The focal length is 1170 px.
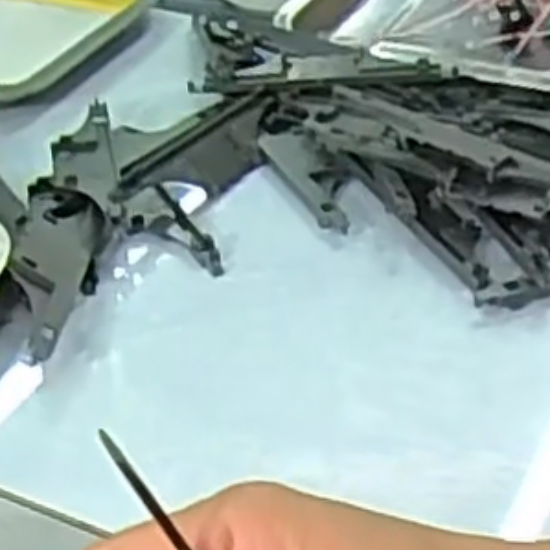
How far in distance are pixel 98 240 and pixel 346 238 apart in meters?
0.112

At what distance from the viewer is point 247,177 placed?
579mm

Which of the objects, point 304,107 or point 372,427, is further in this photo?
point 304,107

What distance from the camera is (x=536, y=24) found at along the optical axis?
0.697 meters

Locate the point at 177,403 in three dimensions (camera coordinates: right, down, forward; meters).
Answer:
(-0.037, 0.049, 0.441)

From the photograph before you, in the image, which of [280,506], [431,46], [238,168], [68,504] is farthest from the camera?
[431,46]

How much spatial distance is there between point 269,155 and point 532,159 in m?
0.131

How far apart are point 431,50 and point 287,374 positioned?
12.25 inches

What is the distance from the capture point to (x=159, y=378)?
454 mm

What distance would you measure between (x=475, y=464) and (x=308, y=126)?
0.745ft

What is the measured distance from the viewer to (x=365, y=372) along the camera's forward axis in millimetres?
458

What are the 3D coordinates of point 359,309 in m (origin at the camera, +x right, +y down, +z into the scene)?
(0.035, 0.015, 0.492)

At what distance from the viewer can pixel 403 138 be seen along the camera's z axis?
0.541 metres

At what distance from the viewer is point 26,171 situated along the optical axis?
579 millimetres

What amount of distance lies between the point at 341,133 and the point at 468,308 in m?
0.120

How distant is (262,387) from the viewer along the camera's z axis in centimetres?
45.2

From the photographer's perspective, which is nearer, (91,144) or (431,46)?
(91,144)

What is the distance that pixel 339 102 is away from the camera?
577 mm

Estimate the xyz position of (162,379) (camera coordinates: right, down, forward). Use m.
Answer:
(-0.044, 0.041, 0.454)

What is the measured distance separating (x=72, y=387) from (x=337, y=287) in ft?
0.412

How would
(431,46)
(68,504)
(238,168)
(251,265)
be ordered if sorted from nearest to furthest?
(68,504), (251,265), (238,168), (431,46)

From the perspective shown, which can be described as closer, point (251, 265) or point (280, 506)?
point (280, 506)

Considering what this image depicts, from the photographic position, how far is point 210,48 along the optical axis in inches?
26.68
